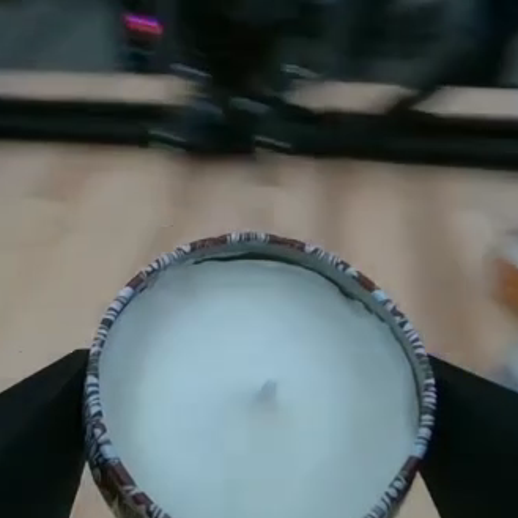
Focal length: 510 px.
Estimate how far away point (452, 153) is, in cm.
47.7
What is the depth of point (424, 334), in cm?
33.8
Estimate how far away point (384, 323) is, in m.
0.11
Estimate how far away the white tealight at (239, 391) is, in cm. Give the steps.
True size ≈ 5.9 cm
Endpoints: (123, 314), (385, 488)
Size in the image = sqrt((385 - 123)^2 + (488 - 314)^2) = 315 px
Depth = focal length * true size / size in the image = 510 * 5.9 / 315 = 9.6 cm
